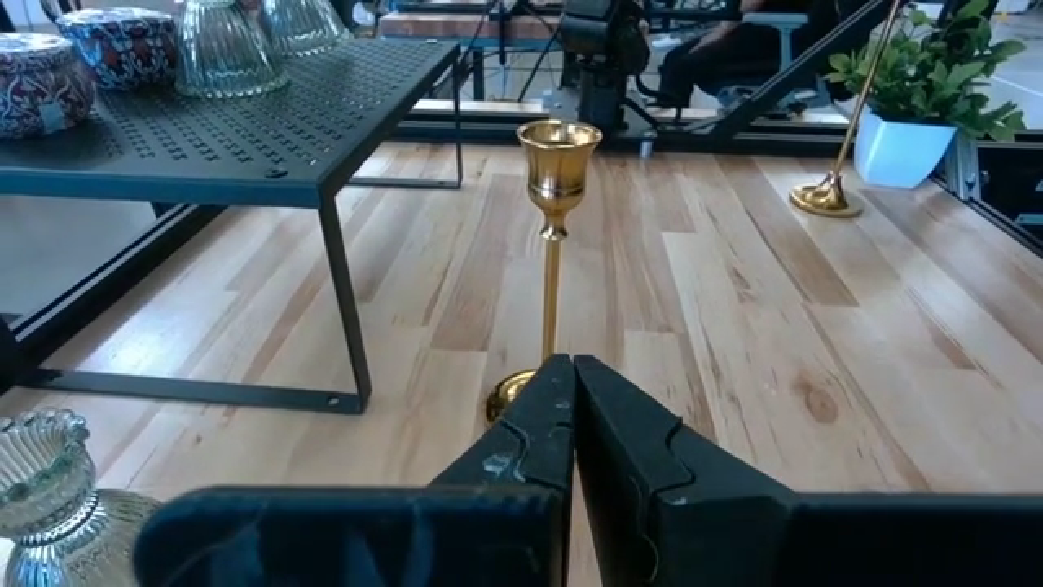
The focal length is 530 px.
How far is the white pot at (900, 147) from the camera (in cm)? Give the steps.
Real span ≈ 6.4 cm
Edges: (894, 185), (907, 125)
Span in pixels = √((907 - 894)² + (185 - 125)²) = 61 px
Distance from the camera = focal length · real span / span in pixels = 530 · 6.4 / 61 = 55.6 cm
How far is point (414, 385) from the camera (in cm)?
31.4
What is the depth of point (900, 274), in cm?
41.7
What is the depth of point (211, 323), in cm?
35.8
